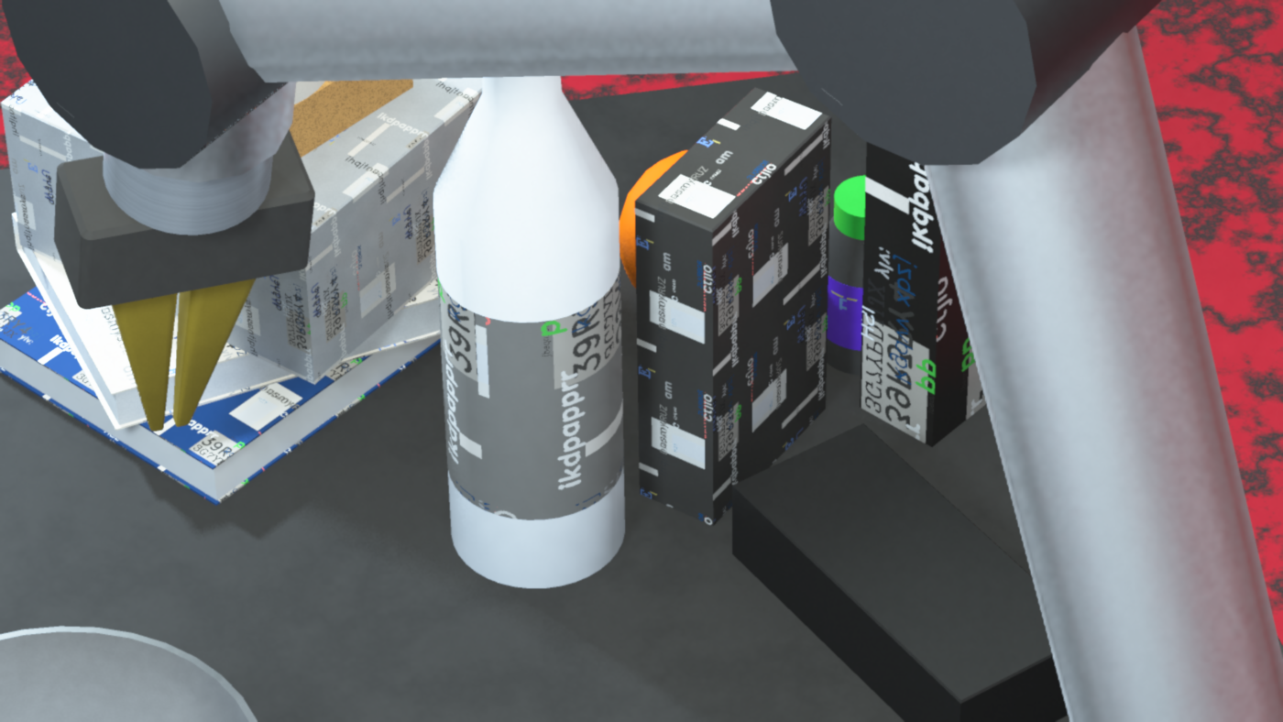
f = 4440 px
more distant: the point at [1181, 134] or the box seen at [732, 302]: The point at [1181, 134].
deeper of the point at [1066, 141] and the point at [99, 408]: The point at [99, 408].
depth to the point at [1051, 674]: 6.0 feet.
